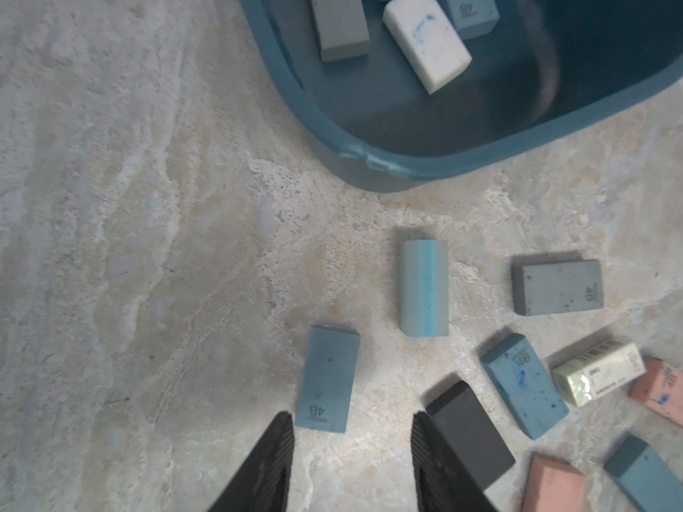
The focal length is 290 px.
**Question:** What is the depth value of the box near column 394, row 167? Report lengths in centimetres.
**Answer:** Approximately 8.3 centimetres.

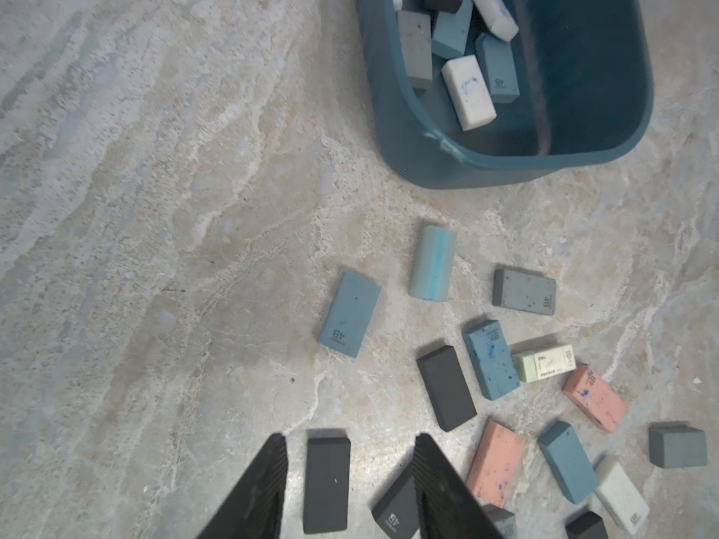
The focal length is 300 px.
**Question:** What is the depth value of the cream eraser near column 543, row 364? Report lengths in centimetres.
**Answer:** Approximately 20.8 centimetres.

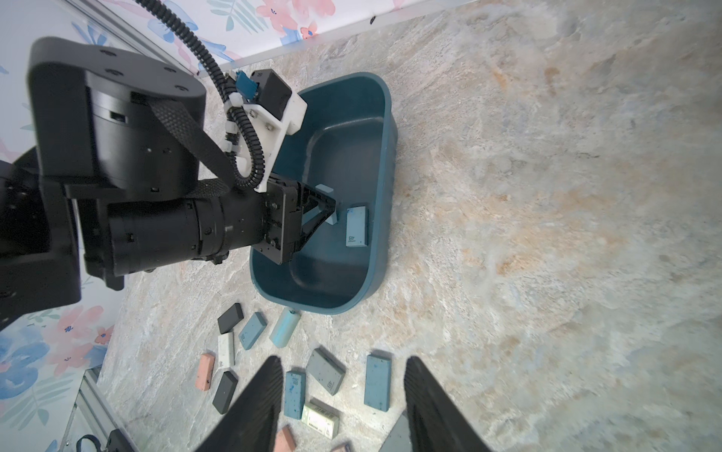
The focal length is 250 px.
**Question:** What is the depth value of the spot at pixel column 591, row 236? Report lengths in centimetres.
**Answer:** Approximately 22.2 centimetres.

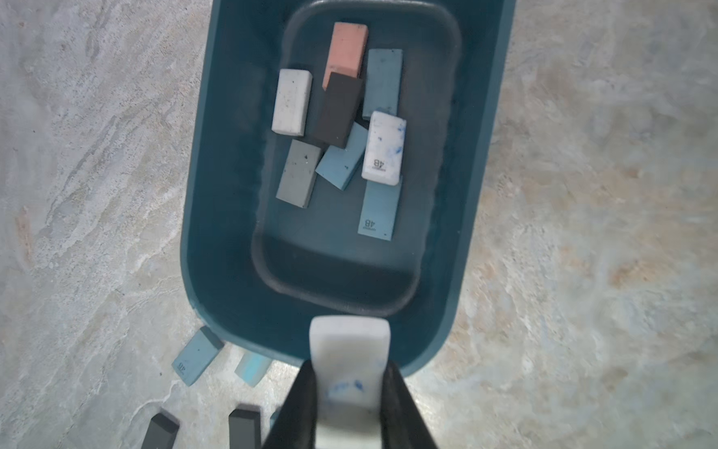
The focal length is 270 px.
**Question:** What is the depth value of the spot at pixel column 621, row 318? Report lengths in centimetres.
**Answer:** Approximately 18.5 centimetres.

